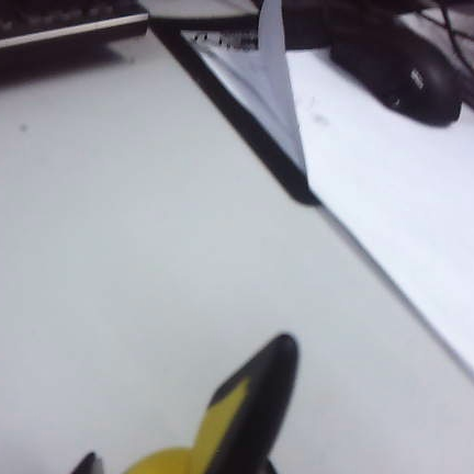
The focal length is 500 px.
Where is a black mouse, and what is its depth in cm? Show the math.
Position in the image: (397, 65)
Edges: (353, 26), (457, 116)
Span in pixels = √((457 − 353)² + (116 − 26)²) = 138 px
Real span ≈ 10.6 cm
Distance = focal length × real span ÷ span in pixels = 500 × 10.6 ÷ 138 = 38.4 cm
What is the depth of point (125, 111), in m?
0.261
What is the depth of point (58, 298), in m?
0.168
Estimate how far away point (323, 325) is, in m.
0.195
